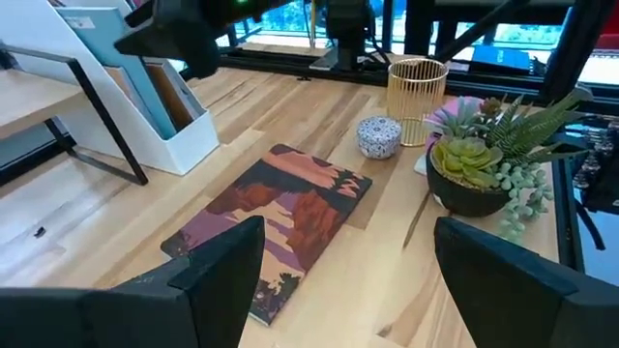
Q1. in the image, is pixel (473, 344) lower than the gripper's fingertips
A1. Yes.

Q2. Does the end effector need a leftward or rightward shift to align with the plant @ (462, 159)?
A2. right

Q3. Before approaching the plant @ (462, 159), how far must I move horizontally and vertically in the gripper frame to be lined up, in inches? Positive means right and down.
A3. (5.6, 1.4)

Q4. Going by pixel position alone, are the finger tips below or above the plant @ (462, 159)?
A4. Below.

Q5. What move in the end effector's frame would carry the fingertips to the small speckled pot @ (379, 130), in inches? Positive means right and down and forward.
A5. (3.4, 1.4, 13.8)

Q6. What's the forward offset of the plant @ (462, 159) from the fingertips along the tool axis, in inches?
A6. 8.3

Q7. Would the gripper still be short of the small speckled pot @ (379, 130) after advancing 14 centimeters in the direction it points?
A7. Yes.

